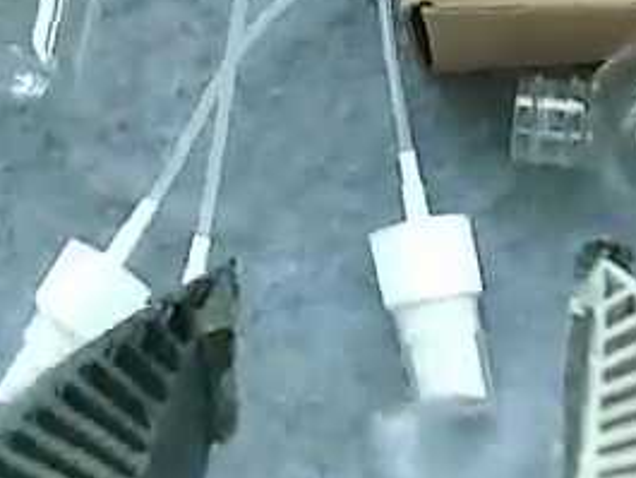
How far away from the viewer does point x=265, y=200 sit? Answer in centimeters. Round it. Tell me briefly.
Depth: 26 cm.
what's the real distance point x=469, y=138 to point x=159, y=51
Answer in centimeters. Round it. Tell me briefly.
Close to 8 cm.
What's the distance to point x=298, y=212 from the camera position? Answer in centimeters. Round it. Tell me briefly.
Somewhere near 26 cm.
Judging from the image, how far is point x=265, y=200 from point x=558, y=66? Answer in centimeters. Round it. Answer in a sentence.
I get 7 cm.
Camera-to-point x=558, y=66 range? Answer in centimeters. Round it. Tell me briefly.
Roughly 25 cm from the viewpoint.
What's the distance to point x=66, y=126 from the camera position? Answer in centimeters. Round it. Tell me briefly.
27 cm, roughly.
What depth does the camera see point x=469, y=138 at? Answer in centimeters. Round it. Tell me briefly.
26 cm, roughly.
What's the depth to point x=457, y=92? Answer in centimeters. Round it. Tell me briefly.
Roughly 26 cm from the viewpoint.
